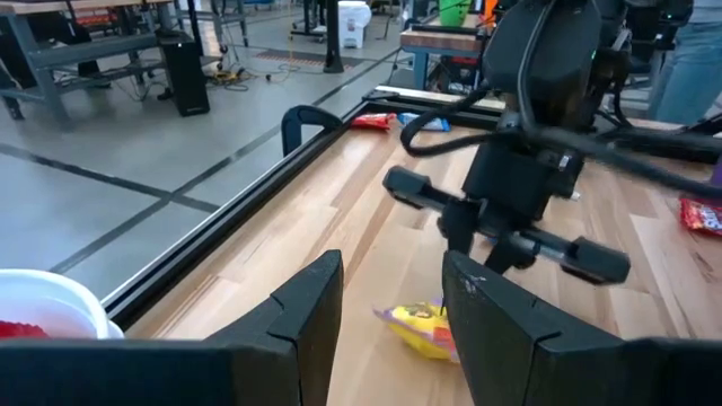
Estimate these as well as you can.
The planar move that aligns the end effector with the white cup at pixel column 46, row 300 is 15.6 cm left and 4.3 cm down.
Measured along the approach axis, the fingertips are short of the white cup at pixel column 46, row 300 by 4.5 cm.
